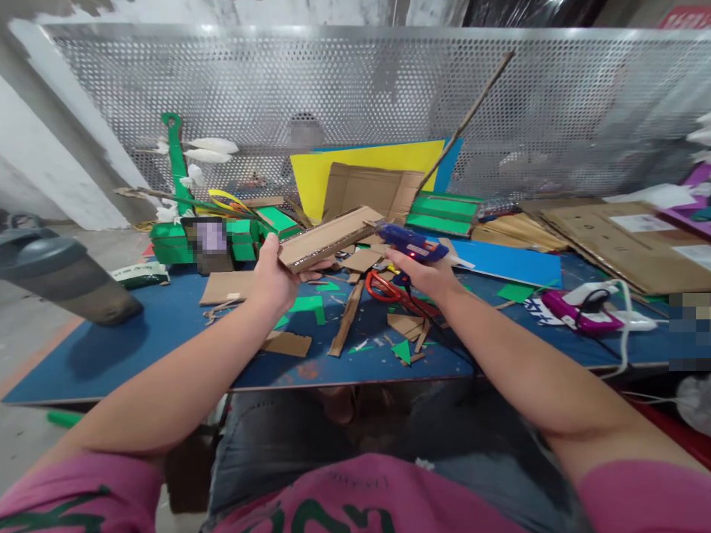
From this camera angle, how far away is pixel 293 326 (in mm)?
385

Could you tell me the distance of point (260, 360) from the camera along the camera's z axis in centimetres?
33.1

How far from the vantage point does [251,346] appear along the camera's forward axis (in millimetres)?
288

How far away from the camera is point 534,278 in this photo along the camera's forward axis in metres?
0.515

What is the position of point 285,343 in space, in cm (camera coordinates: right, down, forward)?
(-10.9, 15.9, 35.3)

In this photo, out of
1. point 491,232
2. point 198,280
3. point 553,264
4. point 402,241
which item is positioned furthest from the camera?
point 491,232

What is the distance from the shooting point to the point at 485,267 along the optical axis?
53.6cm

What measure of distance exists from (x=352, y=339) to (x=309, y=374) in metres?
0.092

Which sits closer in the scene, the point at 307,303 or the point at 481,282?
the point at 307,303

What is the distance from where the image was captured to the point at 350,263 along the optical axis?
1.757 feet

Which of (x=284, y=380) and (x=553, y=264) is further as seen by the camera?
(x=553, y=264)

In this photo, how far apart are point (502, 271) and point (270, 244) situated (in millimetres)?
480

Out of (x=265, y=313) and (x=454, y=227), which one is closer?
(x=265, y=313)

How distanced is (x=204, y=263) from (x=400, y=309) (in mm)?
416

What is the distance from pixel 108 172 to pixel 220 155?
226.3 centimetres

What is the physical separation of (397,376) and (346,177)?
0.591 meters

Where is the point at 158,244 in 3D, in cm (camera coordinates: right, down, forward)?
(-40.8, -6.1, 45.0)

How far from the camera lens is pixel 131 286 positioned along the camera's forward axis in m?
0.435

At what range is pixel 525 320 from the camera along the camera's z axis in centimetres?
44.0

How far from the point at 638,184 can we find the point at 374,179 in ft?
2.764

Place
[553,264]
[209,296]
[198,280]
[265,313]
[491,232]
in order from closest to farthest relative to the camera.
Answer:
1. [265,313]
2. [209,296]
3. [198,280]
4. [553,264]
5. [491,232]

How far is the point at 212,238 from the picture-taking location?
454 mm

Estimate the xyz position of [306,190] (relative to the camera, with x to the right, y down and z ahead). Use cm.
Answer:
(-13.6, -27.2, 62.7)
